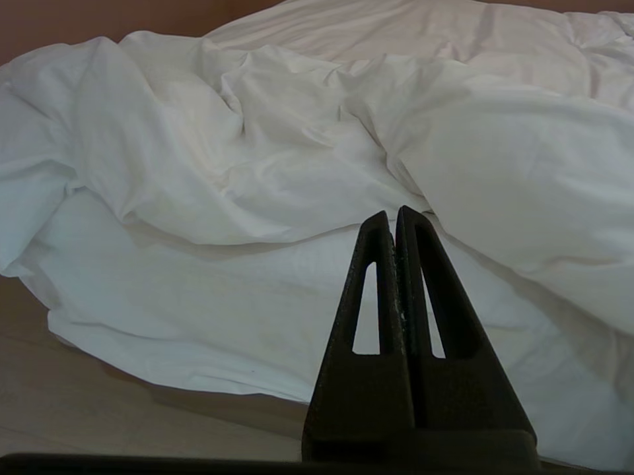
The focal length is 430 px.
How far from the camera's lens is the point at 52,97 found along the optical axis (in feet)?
2.04

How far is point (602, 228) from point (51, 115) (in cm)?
69.3

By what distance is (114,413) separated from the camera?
3.210 feet

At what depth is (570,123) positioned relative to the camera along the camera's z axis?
1.416 ft

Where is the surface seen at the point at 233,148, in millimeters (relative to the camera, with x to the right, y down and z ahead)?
(-99, -108, 531)

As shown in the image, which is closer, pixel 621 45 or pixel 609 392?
pixel 609 392

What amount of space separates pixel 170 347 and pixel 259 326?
0.18 metres

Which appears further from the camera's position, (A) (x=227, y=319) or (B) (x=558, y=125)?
(A) (x=227, y=319)

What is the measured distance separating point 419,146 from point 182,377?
1.631 ft

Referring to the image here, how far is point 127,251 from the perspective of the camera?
2.025ft

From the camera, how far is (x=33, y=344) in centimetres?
112.8

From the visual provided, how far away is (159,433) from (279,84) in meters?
0.77

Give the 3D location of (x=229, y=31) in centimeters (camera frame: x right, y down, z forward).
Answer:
(-21.2, -50.9, 108.9)

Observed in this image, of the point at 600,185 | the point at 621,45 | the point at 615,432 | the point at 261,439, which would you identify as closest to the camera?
the point at 600,185

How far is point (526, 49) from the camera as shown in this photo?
3.791 feet

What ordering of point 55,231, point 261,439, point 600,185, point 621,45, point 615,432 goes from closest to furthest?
point 600,185 < point 615,432 < point 55,231 < point 261,439 < point 621,45

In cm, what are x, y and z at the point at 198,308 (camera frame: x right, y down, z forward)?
(-16.7, 10.1, 63.1)

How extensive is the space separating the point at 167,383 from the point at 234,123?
1.334ft

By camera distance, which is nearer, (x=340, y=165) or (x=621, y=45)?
(x=340, y=165)

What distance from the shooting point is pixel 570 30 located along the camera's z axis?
52.14 inches

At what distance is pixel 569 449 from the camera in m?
0.53

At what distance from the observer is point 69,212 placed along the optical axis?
0.63 m

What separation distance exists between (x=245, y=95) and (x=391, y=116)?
0.20 meters
